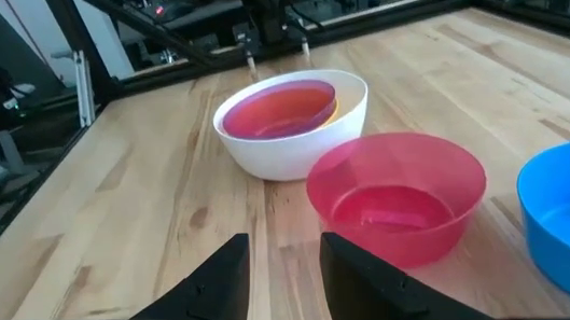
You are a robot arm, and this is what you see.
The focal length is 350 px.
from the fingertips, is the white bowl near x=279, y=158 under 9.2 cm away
no

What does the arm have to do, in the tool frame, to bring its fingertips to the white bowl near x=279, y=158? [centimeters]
1.0 cm right / 3.2 cm down / 20.8 cm forward

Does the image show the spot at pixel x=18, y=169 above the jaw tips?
yes

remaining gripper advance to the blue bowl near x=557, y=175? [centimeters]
12.3 cm

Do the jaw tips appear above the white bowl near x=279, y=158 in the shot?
no

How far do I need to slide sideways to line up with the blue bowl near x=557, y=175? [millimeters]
190 mm right

